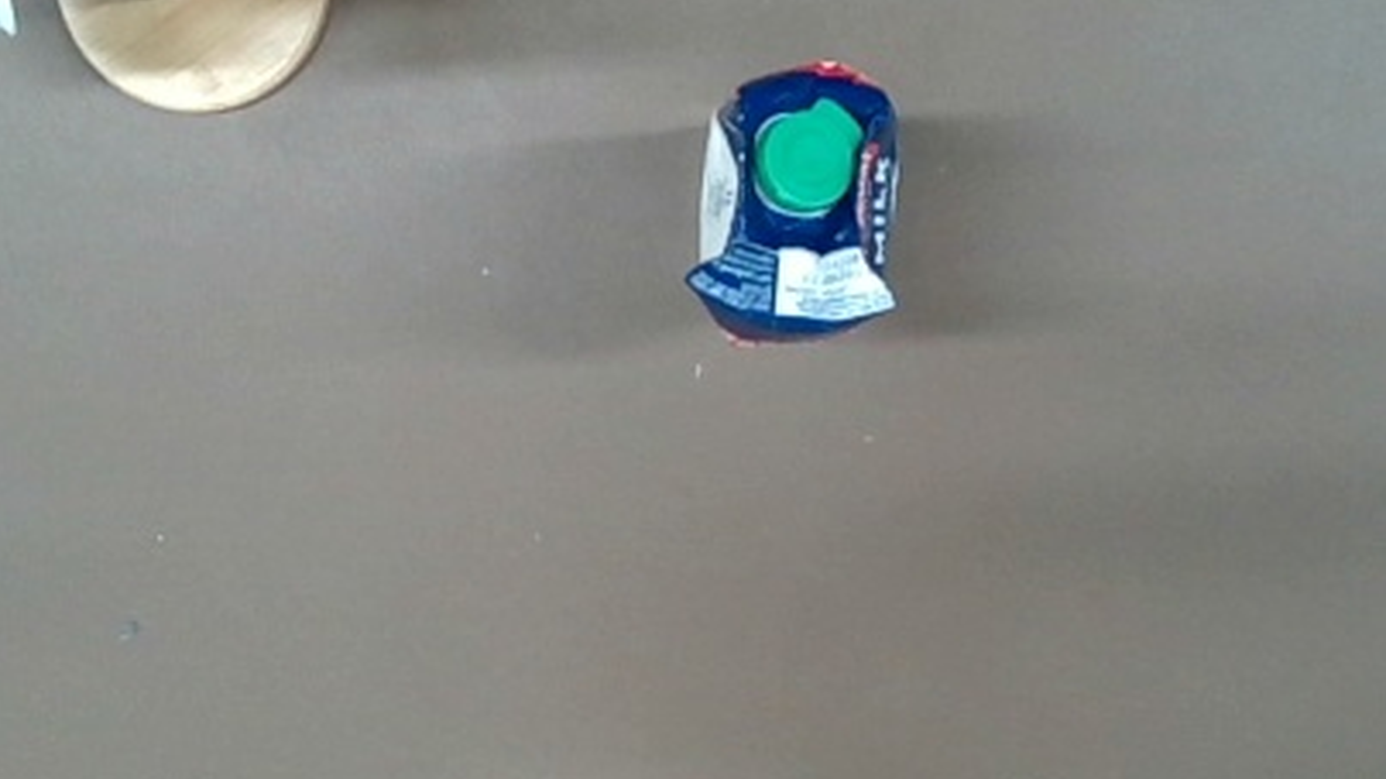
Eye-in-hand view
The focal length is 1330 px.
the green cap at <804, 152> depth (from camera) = 0.414 m
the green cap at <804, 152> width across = 0.031 m
